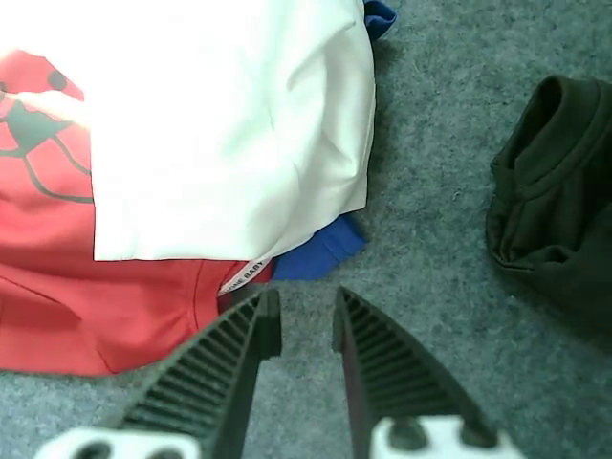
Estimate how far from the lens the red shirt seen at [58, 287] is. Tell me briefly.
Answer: The red shirt seen at [58, 287] has a depth from the camera of 22.3cm.
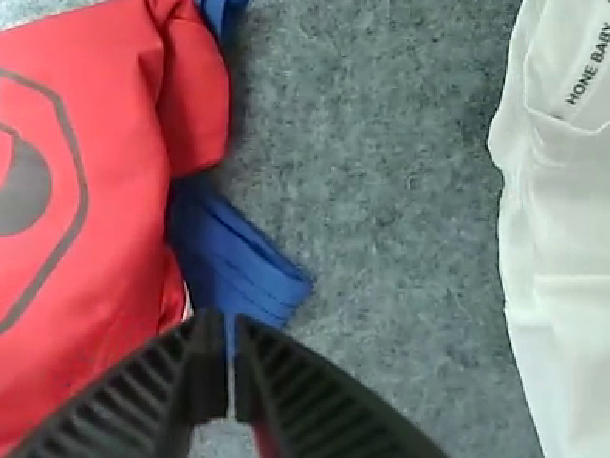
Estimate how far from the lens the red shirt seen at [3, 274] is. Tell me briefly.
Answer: The red shirt seen at [3, 274] has a depth from the camera of 24.2cm.
